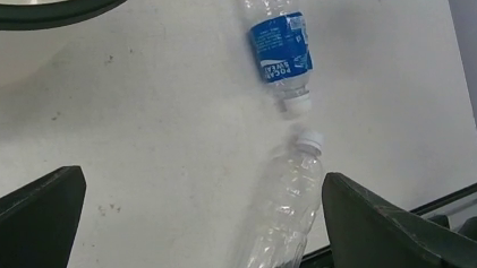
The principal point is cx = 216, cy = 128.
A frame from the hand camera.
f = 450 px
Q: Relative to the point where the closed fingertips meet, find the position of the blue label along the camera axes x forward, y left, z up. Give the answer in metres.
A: (0.350, -0.077, 0.119)
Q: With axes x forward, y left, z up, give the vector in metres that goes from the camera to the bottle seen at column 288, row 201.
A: (0.531, -0.086, -0.088)
